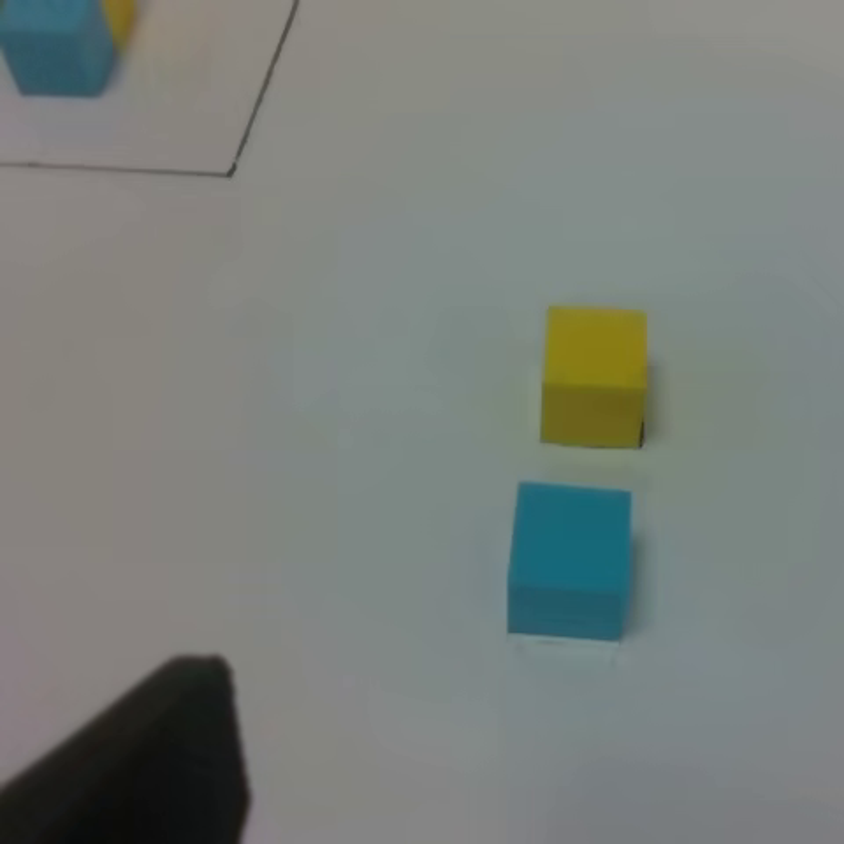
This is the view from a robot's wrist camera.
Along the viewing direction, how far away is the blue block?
36.8 cm
